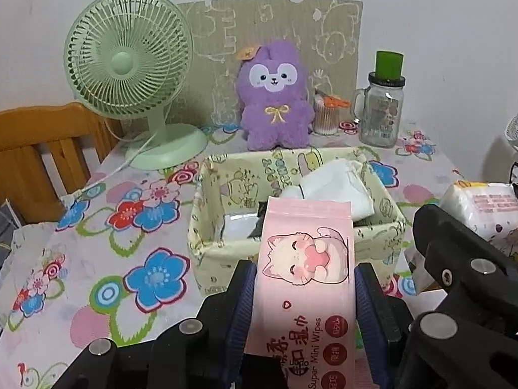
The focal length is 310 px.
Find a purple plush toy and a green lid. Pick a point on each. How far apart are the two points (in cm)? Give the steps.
Purple plush toy: pixel (272, 83), depth ≈ 55.4 cm
Green lid: pixel (389, 61), depth ≈ 52.2 cm
Offset across the image ≈ 22.1 cm
Depth offset = 55.4 − 52.2 = 3.2 cm
Total distance = √(offset across the image² + depth offset²) = √(22.1² + 3.2²) = 22.3 cm
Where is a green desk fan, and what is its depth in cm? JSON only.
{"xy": [129, 47], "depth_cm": 36.5}
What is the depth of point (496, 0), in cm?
55.7
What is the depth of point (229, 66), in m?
0.62
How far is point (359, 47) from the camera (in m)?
0.62
